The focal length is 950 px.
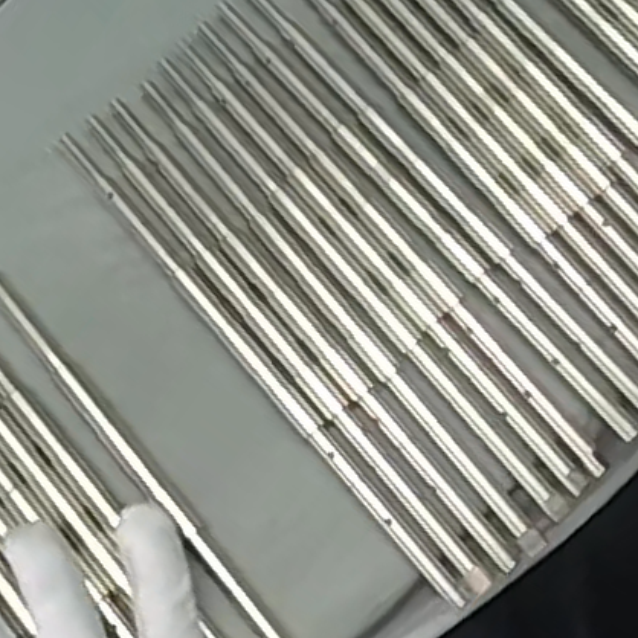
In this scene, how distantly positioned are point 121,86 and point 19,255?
0.240 feet

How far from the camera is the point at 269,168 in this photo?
0.34 metres

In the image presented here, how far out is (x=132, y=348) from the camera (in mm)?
326

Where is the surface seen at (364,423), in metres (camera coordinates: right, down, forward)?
(0.015, 0.035, 0.314)

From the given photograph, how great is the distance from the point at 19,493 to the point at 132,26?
0.581ft

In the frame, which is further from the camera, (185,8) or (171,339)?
(185,8)

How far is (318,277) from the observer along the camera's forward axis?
1.074 ft

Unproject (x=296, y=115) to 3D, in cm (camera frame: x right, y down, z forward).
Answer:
(-0.8, -7.4, 34.5)

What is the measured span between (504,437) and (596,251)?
0.235 ft

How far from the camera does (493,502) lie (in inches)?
12.08

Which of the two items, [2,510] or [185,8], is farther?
[185,8]

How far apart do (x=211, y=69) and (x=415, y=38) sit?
0.08 meters

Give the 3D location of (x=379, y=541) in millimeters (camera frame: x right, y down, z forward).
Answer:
(20, 72, 307)

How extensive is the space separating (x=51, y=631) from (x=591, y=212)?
22.4 cm

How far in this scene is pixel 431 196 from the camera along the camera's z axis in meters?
0.34

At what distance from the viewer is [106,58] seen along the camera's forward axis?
1.164 feet

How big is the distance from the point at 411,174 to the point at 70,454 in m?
0.15

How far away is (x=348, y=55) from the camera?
351 mm

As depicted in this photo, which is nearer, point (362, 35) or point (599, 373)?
point (599, 373)

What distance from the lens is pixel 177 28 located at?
0.36 meters

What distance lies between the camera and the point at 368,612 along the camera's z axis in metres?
0.30
